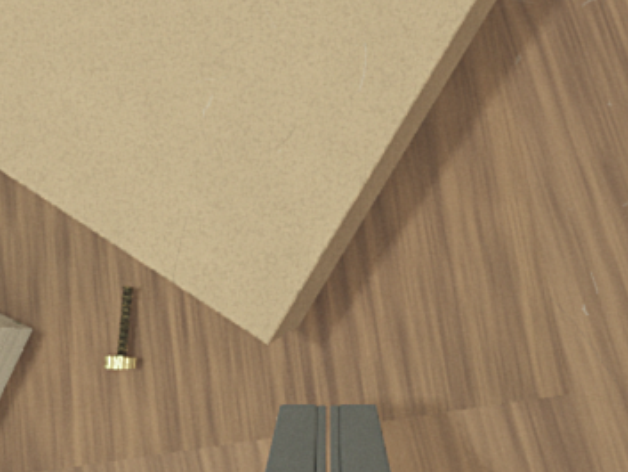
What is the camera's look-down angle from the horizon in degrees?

81 deg

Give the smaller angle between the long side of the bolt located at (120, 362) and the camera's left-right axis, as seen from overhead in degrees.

87 deg

